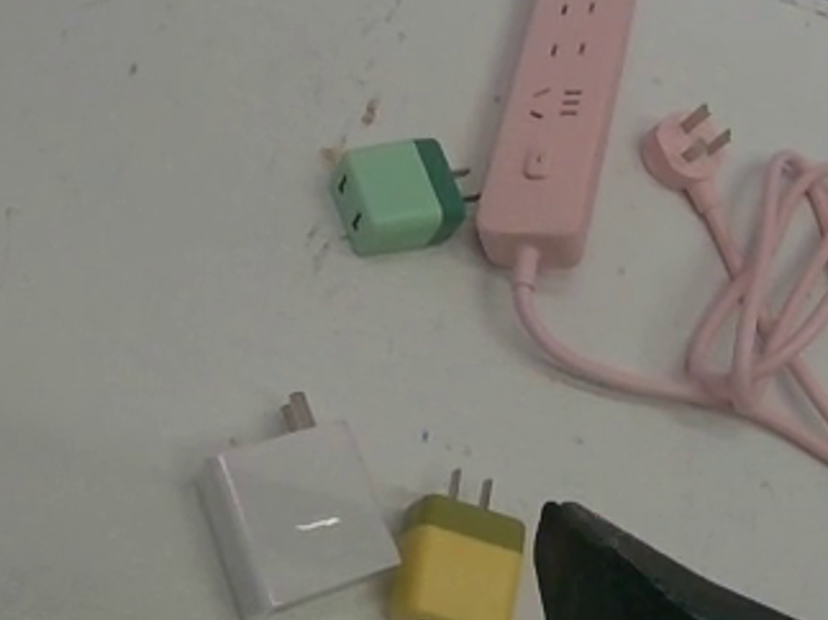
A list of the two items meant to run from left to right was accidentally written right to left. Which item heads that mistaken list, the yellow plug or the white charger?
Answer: the yellow plug
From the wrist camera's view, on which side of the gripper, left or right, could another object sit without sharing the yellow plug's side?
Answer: left
